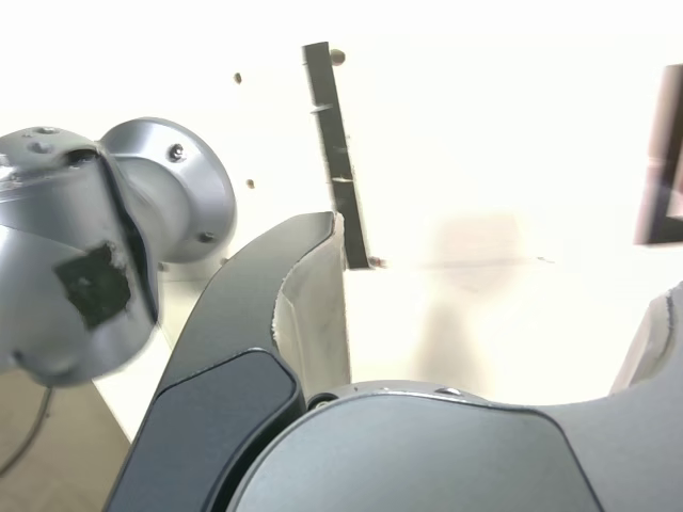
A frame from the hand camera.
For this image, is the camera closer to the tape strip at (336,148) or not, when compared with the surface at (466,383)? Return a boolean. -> true
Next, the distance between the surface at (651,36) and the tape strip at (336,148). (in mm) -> 174
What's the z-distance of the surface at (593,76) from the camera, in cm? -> 22.1
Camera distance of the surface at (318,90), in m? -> 0.248
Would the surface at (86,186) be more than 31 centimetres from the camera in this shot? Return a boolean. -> false
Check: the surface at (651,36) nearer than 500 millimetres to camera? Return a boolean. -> true
